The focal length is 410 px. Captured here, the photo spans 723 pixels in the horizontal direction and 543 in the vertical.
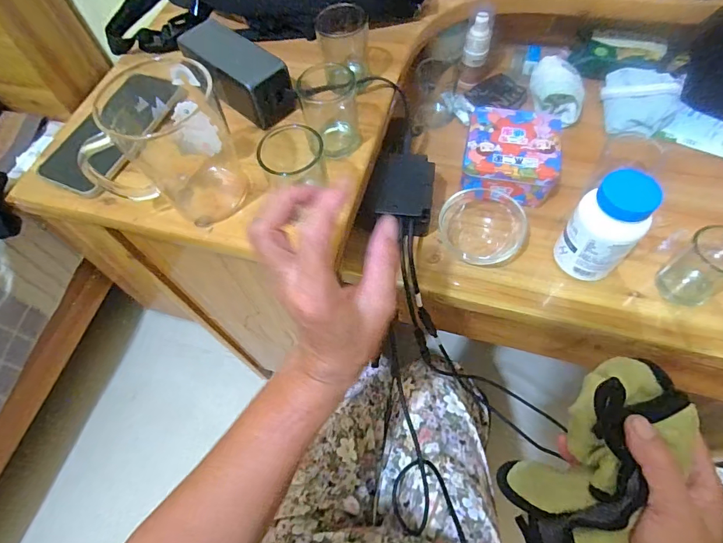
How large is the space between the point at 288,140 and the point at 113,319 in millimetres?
953

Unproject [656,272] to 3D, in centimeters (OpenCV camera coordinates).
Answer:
(30.4, 0.1, 42.7)

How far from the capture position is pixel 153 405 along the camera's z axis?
1114mm

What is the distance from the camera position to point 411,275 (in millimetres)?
438

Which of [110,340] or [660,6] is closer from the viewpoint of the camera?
[660,6]

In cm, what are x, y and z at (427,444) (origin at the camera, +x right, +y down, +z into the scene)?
(8.4, 21.9, 52.2)

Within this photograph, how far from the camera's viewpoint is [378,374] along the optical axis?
1.960 ft

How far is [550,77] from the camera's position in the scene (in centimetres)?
52.0

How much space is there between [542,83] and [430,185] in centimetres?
21.6

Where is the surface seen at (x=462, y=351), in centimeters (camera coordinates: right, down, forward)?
(26.4, 21.1, 108.1)

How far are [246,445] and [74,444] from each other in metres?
0.995

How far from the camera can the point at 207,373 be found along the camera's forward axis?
1186 mm

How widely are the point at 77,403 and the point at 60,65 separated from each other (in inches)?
31.47

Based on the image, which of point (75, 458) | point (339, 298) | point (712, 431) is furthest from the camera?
point (75, 458)

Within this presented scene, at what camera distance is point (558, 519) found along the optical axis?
0.295 m

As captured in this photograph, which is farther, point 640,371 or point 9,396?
point 9,396

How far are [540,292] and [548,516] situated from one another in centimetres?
21.2

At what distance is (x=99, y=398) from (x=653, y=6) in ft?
4.453

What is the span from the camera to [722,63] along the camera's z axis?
494 mm

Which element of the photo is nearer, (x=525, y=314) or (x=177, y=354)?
(x=525, y=314)

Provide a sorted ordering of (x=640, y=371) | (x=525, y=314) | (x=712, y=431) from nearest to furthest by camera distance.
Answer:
(x=640, y=371) → (x=525, y=314) → (x=712, y=431)

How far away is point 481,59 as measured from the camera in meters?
0.555

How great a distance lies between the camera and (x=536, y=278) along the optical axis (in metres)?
0.441
